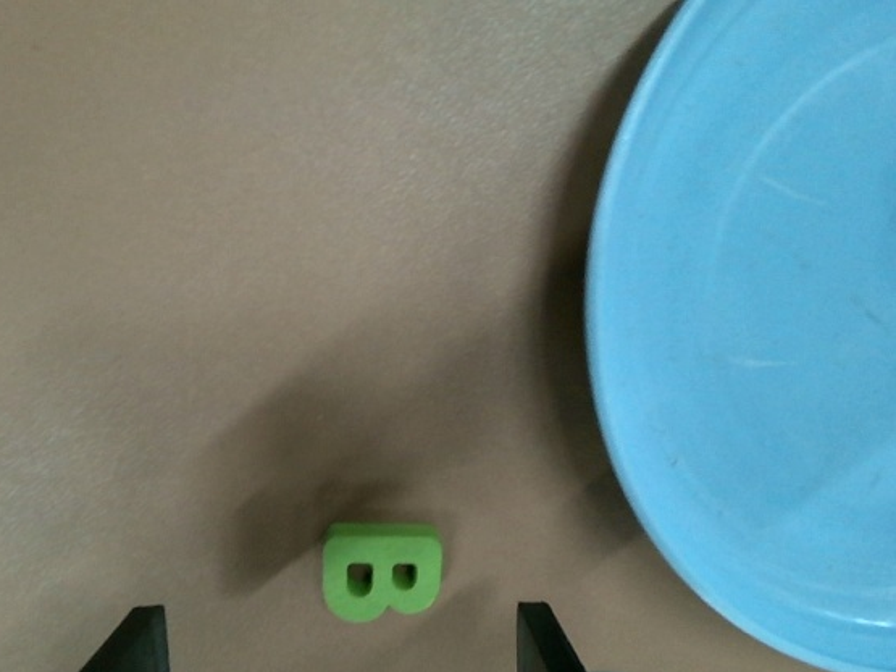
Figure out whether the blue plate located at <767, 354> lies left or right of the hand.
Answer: right
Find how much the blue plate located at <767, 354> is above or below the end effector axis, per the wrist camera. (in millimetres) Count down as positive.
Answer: -69
